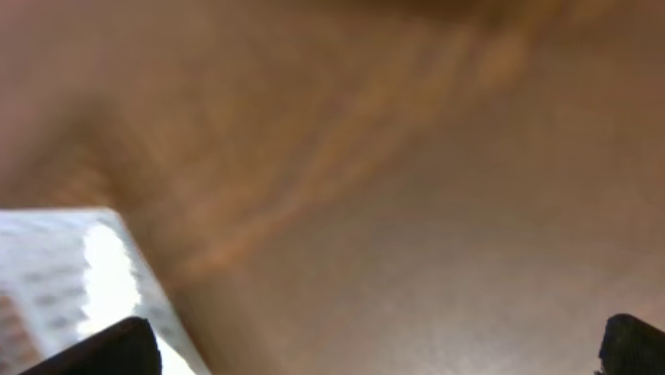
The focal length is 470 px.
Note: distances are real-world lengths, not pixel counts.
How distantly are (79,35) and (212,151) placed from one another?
0.13 meters

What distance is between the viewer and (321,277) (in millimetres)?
280

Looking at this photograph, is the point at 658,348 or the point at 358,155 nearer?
the point at 658,348

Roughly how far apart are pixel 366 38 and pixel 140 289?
8.08 inches

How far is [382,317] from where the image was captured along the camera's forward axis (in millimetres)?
268

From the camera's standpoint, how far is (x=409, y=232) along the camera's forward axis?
260 millimetres

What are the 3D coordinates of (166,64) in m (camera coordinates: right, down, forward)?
(-0.104, -0.078, 0.307)

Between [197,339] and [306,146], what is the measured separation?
14.5 cm

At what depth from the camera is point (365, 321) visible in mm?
272

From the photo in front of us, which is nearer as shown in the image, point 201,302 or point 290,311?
point 290,311

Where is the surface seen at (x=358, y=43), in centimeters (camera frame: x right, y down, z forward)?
(1.5, -8.1, 26.4)

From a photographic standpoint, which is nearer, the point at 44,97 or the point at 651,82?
the point at 651,82

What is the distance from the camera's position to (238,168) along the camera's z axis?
0.29 meters

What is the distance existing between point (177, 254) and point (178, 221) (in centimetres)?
2.2

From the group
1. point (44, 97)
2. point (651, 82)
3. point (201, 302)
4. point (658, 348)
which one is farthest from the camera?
point (44, 97)

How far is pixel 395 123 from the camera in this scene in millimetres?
259

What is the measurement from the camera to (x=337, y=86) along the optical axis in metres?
0.27

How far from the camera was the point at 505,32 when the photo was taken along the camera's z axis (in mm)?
237

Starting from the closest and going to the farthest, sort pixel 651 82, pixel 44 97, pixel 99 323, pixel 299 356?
pixel 651 82, pixel 99 323, pixel 299 356, pixel 44 97

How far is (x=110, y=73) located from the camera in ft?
1.06

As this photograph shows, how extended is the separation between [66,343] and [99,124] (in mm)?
150

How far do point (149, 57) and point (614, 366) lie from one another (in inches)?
12.04

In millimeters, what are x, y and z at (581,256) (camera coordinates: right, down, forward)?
(127, 35, 231)
